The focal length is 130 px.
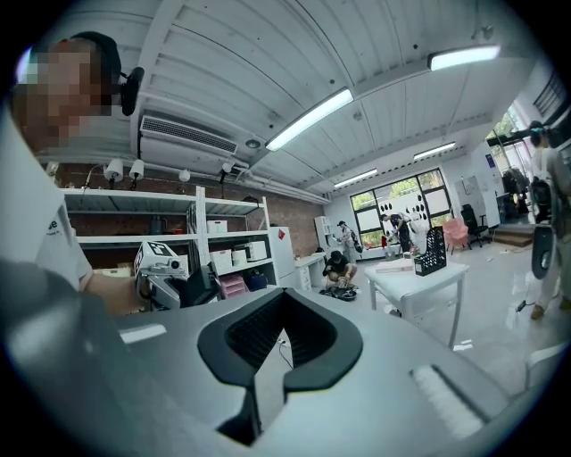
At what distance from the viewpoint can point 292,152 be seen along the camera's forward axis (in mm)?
2517

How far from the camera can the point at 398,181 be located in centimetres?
378.9

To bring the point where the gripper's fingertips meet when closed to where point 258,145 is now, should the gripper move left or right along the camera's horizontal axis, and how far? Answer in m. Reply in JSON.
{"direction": "left", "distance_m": 0.369}

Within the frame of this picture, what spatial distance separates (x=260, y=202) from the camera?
3.004 metres

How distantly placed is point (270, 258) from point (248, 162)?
1.907 metres

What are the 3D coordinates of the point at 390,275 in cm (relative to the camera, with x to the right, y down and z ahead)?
(83.7, 42.1, 90.4)

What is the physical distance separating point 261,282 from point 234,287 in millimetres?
430

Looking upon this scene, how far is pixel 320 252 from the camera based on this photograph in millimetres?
3903

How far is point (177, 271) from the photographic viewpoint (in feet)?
0.799

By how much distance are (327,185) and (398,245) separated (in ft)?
10.115

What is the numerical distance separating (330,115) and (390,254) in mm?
4122

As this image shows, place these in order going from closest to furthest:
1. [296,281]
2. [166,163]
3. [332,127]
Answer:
1. [166,163]
2. [332,127]
3. [296,281]

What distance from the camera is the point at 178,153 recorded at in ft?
4.736

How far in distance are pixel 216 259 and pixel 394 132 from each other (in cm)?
379.0

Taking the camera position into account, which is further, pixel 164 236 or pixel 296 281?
pixel 296 281

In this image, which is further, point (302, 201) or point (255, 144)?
point (302, 201)

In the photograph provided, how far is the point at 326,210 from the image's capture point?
17.594ft

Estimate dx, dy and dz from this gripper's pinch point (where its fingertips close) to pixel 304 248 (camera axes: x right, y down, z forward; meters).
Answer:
(0.514, 0.671, 3.752)

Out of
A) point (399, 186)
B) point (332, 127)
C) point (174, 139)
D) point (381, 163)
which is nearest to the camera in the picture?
point (174, 139)

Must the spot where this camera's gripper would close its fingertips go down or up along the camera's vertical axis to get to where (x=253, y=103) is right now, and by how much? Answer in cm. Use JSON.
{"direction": "up", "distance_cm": 154.3}

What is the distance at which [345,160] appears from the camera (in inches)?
120.34

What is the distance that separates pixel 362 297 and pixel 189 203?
3.068 m

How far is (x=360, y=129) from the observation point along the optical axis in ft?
6.566

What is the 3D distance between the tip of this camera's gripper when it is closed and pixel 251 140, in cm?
185.9

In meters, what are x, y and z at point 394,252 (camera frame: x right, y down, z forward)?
(3.416, 0.909, 3.594)

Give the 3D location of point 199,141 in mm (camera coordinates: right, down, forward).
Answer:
(-1121, -1050, 1396)

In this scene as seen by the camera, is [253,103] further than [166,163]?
No
